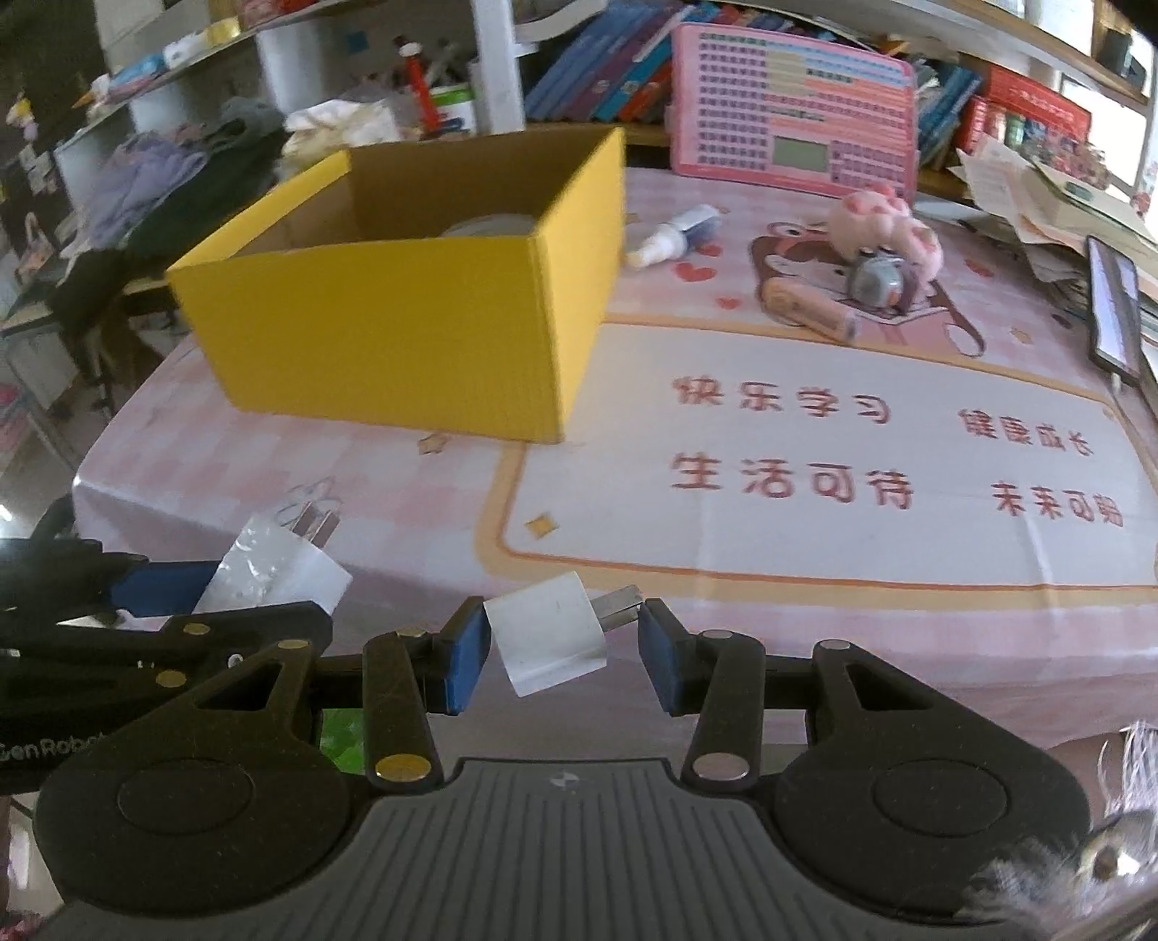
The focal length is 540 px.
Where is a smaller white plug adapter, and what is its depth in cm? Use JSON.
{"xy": [547, 634], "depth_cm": 13.1}
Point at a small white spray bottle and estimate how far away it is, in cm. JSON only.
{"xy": [674, 236], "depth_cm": 39.6}
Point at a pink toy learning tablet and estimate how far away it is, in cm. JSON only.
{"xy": [793, 138], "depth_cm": 51.5}
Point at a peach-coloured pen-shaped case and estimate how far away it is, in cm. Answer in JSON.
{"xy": [808, 308], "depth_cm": 33.9}
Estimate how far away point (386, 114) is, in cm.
52.2
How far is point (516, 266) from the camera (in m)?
0.209
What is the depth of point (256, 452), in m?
0.306
